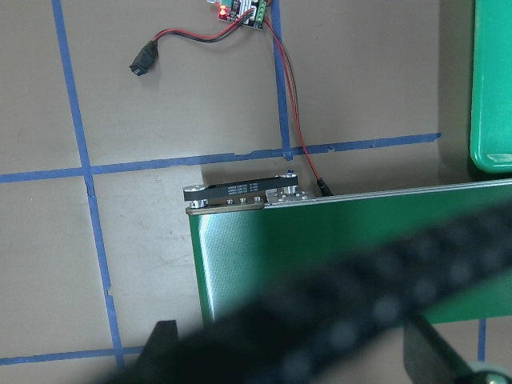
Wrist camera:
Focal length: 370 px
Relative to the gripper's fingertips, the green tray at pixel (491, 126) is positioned 260 mm to the right, 105 mm up and 291 mm forward.
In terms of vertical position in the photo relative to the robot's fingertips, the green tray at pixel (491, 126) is further up.
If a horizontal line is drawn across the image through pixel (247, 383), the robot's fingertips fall above it.
